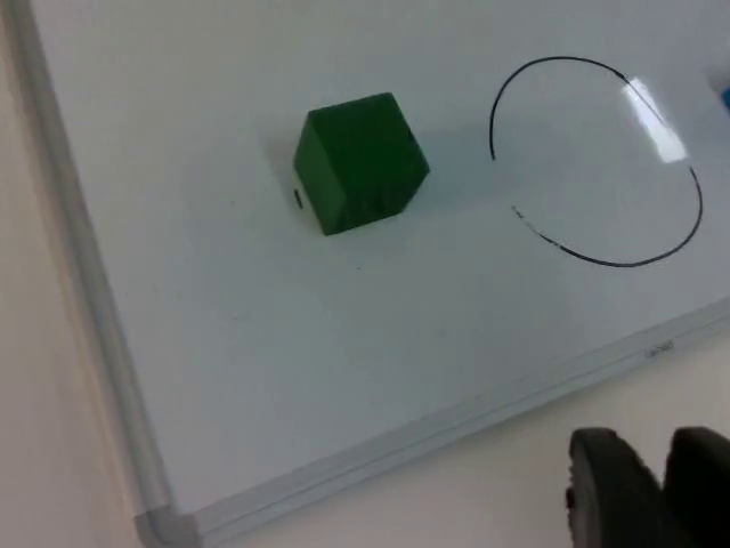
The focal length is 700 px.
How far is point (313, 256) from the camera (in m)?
0.381
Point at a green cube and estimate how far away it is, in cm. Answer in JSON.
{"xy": [362, 163], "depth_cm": 34.7}
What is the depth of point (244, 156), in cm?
39.4
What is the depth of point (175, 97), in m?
0.398
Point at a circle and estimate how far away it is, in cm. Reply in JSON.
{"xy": [595, 160], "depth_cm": 45.5}
